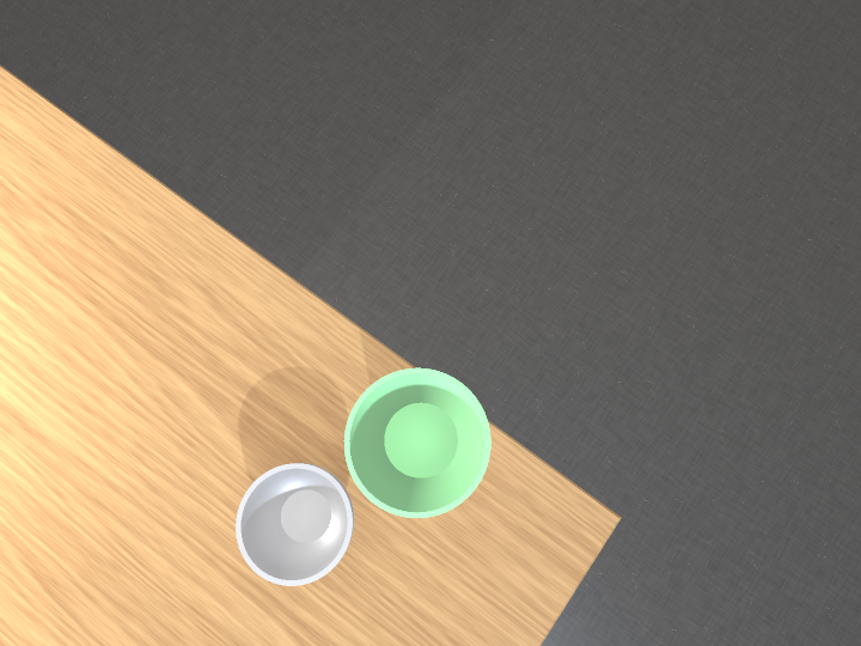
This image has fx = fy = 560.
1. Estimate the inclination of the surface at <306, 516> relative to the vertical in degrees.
Around 90°
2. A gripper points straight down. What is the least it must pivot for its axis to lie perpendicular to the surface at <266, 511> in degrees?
Around 51°
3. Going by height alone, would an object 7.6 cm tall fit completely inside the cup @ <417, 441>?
Yep
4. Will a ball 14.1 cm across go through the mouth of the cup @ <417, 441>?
Nope
